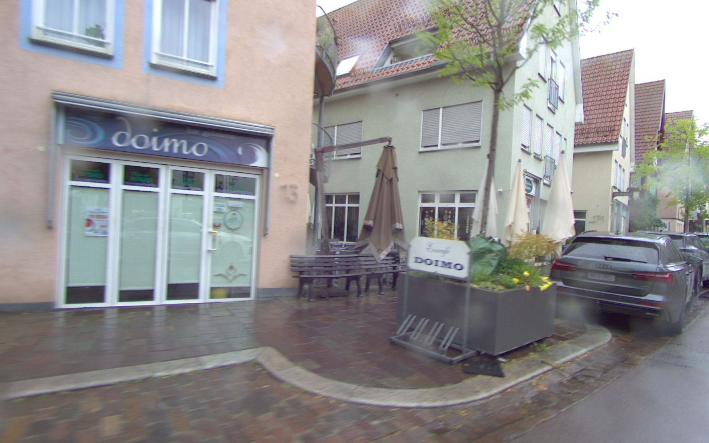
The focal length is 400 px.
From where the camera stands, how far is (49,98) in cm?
550

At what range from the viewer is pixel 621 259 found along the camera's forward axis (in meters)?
6.01

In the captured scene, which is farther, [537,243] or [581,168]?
[581,168]

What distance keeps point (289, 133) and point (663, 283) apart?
6.26 metres

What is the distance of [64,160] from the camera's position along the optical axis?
5.75 meters

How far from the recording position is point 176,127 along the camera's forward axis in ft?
20.6

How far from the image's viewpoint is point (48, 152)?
17.9 feet

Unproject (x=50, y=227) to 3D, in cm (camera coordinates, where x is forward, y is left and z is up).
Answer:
(559, 439, -9)

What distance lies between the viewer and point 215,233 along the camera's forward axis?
6803 millimetres

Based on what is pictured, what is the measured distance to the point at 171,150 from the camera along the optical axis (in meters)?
6.28

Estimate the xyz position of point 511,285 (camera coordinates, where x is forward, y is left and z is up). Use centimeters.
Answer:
(500, -197, -77)

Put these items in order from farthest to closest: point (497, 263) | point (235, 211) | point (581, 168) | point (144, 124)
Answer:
point (581, 168)
point (235, 211)
point (144, 124)
point (497, 263)

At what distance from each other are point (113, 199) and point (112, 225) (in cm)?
38

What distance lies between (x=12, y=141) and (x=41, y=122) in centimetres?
43

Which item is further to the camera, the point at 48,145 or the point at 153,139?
the point at 153,139

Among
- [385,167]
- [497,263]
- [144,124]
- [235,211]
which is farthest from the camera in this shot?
[385,167]

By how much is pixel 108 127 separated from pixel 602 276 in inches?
307

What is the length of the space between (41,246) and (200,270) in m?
2.21

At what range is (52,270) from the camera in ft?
18.5

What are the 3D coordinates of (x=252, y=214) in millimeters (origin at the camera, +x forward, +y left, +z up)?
(7095, 1848, 114)

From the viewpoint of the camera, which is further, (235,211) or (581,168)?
(581,168)

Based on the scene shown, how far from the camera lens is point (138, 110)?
19.4 ft

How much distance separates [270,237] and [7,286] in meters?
3.77
